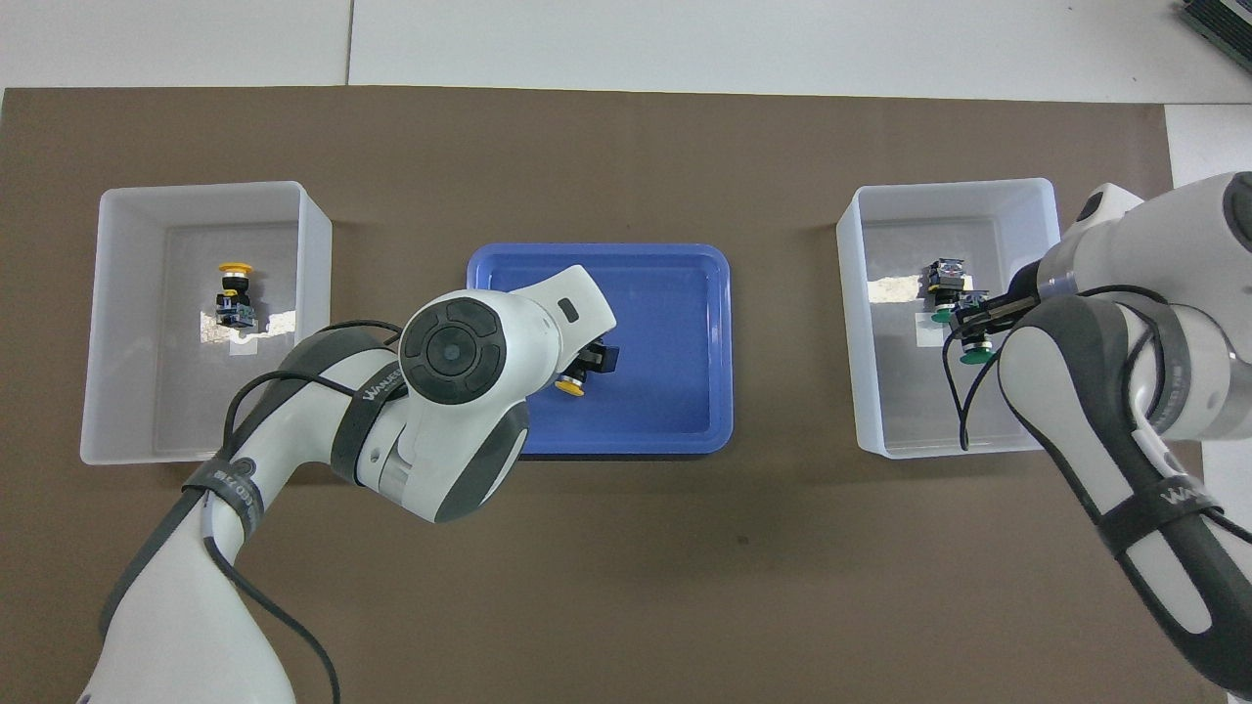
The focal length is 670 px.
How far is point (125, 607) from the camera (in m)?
0.37
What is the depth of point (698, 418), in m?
0.86
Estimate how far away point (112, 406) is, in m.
0.80
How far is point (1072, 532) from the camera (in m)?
0.85
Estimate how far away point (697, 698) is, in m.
0.82
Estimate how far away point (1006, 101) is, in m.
0.93
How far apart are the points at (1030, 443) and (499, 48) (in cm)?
88.7
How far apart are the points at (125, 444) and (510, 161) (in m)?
0.60
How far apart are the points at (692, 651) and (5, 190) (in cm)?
109.6
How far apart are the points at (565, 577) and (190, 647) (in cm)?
53.4
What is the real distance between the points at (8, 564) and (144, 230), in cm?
44.3
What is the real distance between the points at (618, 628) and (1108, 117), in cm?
95.6
